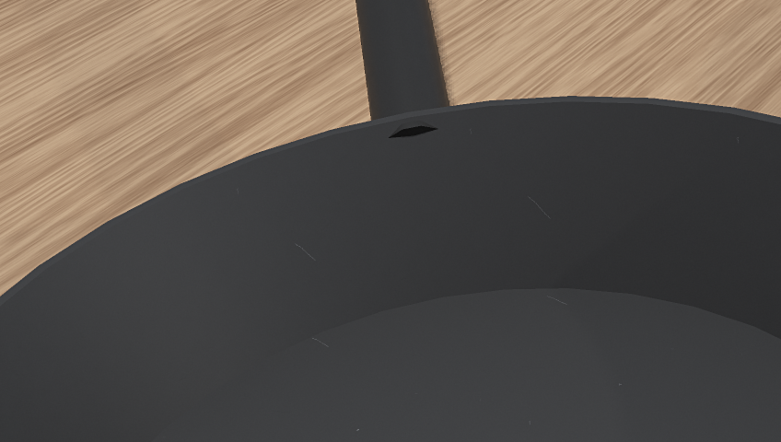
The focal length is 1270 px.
depth of the spot at pixel (369, 145)
(Unit: centimetres)
=> 33.0 centimeters
Camera-wise, the spot at pixel (56, 199) or the spot at pixel (369, 282), which is closer?
=> the spot at pixel (369, 282)
What is the depth value of the spot at pixel (88, 281), in centimetres?
=> 30.3 centimeters
distance camera the spot at pixel (592, 57)
(Unit: centimetres)
=> 44.0 centimeters
Is the gap between the camera and the spot at pixel (563, 138) smaller than 10 centimeters?
=> no
